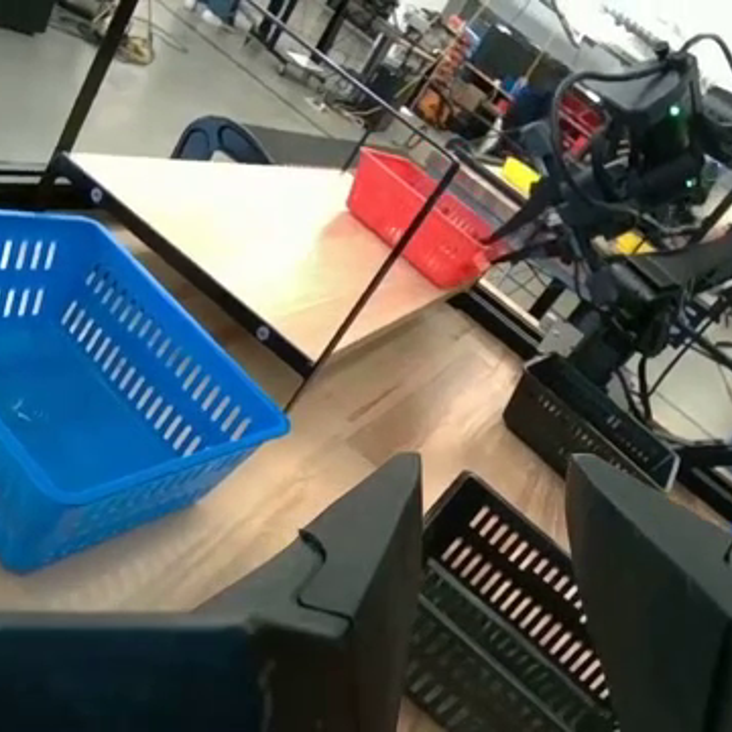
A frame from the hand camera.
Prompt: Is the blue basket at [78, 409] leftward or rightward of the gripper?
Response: Left

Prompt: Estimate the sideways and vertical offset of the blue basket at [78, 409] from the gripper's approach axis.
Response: Left 17.9 cm, down 6.3 cm

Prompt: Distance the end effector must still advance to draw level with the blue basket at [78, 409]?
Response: Around 17.9 cm

